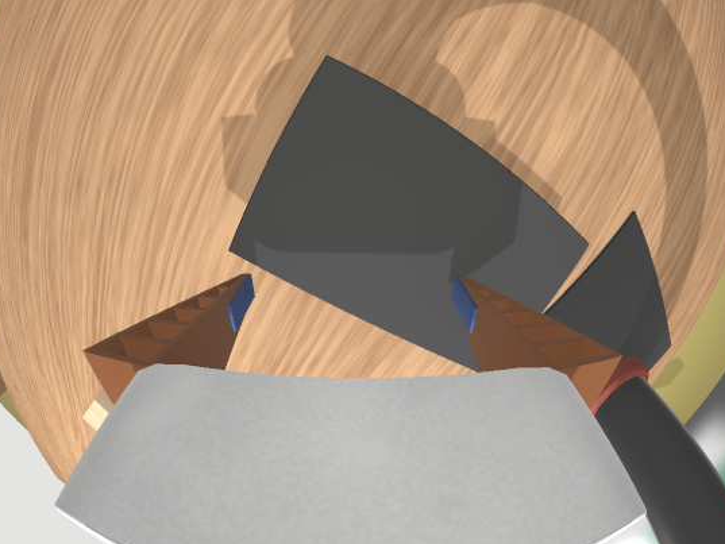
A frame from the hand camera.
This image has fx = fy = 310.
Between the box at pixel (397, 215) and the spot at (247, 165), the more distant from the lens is the spot at (247, 165).
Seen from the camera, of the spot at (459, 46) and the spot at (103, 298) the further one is the spot at (103, 298).
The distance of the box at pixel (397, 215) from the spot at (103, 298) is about 233 millimetres.
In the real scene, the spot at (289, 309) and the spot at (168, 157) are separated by 119 millimetres, point to point.
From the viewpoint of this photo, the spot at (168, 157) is 143 millimetres away.
